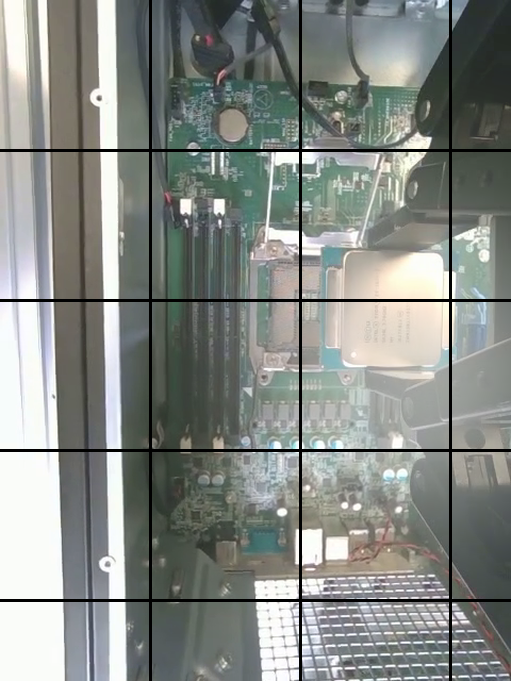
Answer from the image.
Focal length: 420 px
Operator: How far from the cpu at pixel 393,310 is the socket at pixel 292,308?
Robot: 13.4 centimetres.
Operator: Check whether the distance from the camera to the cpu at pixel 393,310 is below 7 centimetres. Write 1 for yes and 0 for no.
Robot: 0
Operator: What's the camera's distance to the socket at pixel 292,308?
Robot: 27.3 centimetres.
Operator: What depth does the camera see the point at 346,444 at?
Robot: 28.9 centimetres.
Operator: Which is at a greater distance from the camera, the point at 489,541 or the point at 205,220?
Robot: The point at 205,220.
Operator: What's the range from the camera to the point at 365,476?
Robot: 29.3 centimetres.
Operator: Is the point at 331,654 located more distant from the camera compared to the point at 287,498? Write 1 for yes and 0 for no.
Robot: 0
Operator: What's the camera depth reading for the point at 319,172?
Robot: 27.4 centimetres.
